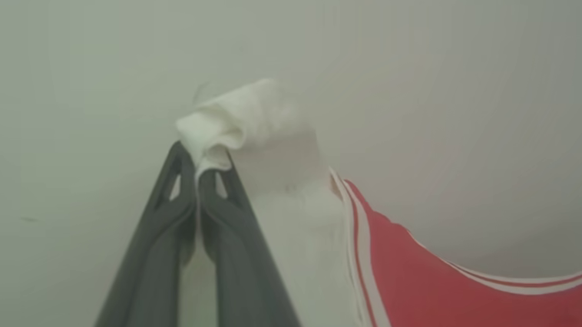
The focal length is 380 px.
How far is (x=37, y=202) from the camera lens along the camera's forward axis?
23.4cm

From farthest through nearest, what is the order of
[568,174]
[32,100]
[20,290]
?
[568,174] > [20,290] > [32,100]

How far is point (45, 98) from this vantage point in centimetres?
21.0

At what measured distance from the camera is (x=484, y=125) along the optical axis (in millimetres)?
295

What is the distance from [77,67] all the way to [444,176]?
0.267 m

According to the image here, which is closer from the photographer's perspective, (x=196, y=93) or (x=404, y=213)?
(x=196, y=93)

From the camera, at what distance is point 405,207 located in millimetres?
305

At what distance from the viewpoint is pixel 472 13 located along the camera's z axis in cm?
26.4

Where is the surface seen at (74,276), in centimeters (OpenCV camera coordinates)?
(-16.3, 8.8, 27.0)

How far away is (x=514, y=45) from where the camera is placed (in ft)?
0.917

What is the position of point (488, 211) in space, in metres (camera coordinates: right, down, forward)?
(0.149, 0.035, 0.325)

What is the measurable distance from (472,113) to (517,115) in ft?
0.116

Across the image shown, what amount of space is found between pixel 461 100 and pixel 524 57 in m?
0.053

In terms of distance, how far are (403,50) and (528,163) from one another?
139 millimetres

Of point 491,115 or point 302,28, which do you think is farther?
point 491,115

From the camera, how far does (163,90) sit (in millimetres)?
227

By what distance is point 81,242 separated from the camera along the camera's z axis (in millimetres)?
257

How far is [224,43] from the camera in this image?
0.227 metres

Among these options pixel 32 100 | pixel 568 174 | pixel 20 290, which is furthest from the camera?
pixel 568 174

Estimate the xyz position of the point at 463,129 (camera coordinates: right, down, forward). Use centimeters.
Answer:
(12.0, -2.5, 29.2)

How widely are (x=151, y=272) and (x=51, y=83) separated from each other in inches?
7.92

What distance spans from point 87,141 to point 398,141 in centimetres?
21.3

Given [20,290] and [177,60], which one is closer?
[177,60]
